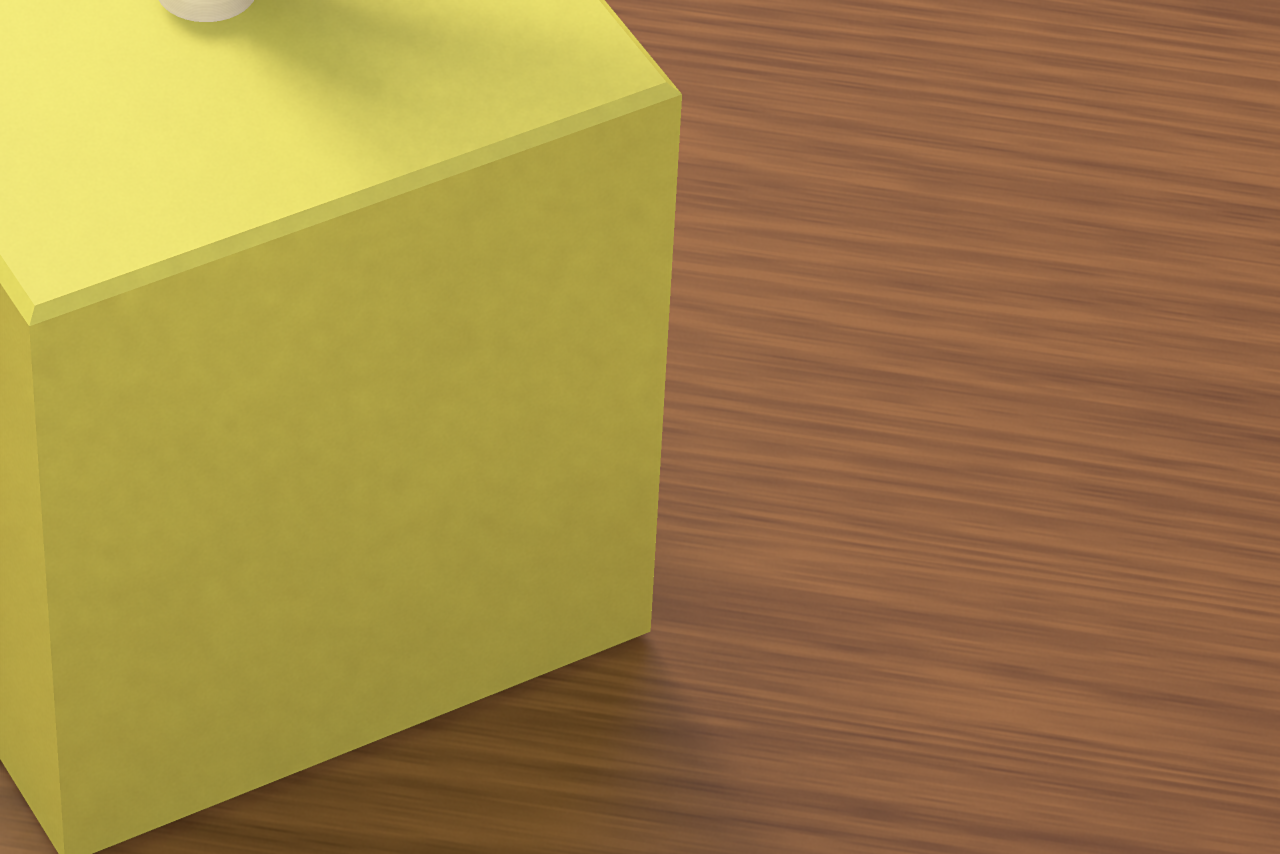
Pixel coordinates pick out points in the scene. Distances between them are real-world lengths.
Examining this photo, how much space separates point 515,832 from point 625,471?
2.69 inches

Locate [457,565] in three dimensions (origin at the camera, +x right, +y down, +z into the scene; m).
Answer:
(-0.033, 0.025, 0.926)

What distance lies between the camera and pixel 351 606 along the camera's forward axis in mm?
918

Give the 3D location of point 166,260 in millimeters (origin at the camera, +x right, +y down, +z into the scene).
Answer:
(-76, -27, 837)

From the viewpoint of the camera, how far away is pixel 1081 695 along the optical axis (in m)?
0.965

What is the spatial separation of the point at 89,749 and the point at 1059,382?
22.2cm

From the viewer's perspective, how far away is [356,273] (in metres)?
0.860

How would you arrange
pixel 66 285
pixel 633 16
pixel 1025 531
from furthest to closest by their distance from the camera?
pixel 633 16, pixel 1025 531, pixel 66 285

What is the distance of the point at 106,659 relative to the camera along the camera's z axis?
0.893 metres

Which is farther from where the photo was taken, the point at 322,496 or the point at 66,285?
the point at 322,496

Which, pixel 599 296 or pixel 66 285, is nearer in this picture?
pixel 66 285

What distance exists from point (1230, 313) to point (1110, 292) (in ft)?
0.080

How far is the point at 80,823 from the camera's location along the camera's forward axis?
0.920m

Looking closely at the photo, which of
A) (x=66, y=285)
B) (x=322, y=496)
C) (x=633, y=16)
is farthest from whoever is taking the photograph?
(x=633, y=16)

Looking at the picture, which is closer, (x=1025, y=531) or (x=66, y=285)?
(x=66, y=285)

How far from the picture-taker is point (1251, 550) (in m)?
0.992

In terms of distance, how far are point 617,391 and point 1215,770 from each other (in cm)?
13.5

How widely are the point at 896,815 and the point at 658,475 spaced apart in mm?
76

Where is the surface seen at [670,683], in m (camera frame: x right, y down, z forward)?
(0.006, 0.048, 0.963)

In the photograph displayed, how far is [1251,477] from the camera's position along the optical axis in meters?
1.006

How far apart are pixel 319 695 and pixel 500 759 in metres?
0.039

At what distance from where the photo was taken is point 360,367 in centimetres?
87.6

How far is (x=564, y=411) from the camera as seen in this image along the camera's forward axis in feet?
2.993
